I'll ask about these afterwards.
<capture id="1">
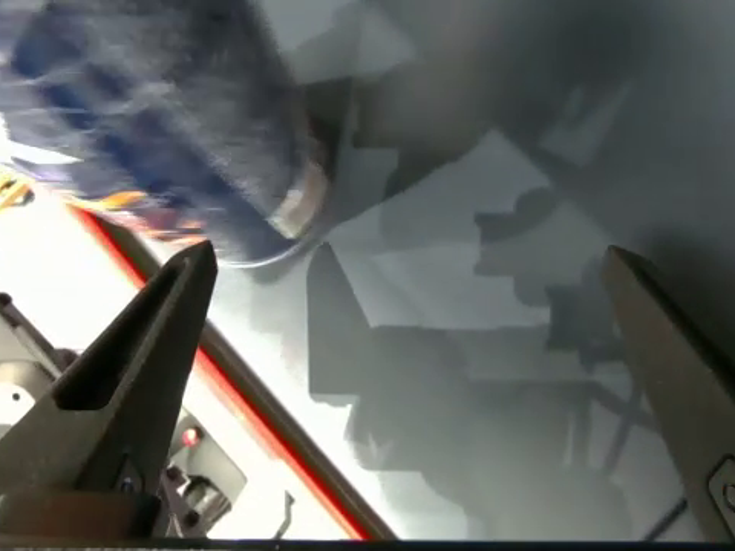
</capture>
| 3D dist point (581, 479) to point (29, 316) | 392 millimeters |
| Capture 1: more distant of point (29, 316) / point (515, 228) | point (29, 316) |
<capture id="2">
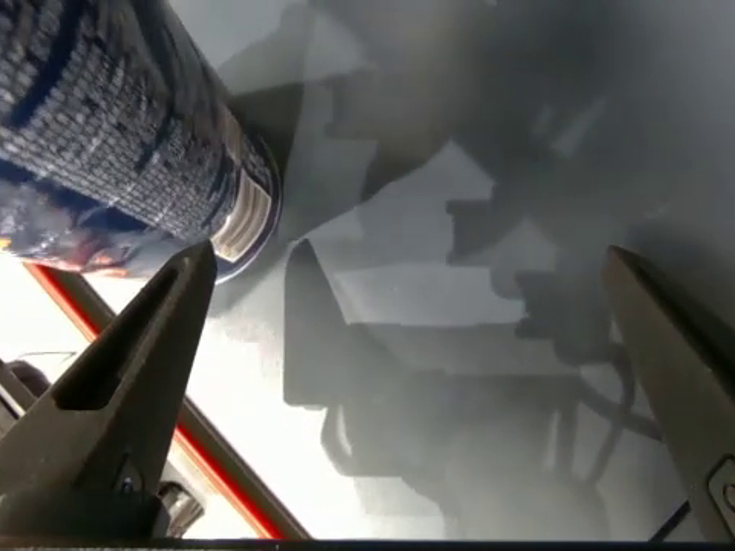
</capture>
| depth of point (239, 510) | 175 millimeters |
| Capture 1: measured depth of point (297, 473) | 183 millimeters |
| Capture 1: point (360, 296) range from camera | 204 millimeters |
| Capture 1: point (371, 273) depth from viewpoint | 205 millimeters |
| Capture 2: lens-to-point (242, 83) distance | 202 millimeters |
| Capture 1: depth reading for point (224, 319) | 203 millimeters |
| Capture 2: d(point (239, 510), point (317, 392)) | 48 millimeters |
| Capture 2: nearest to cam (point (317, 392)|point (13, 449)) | point (13, 449) |
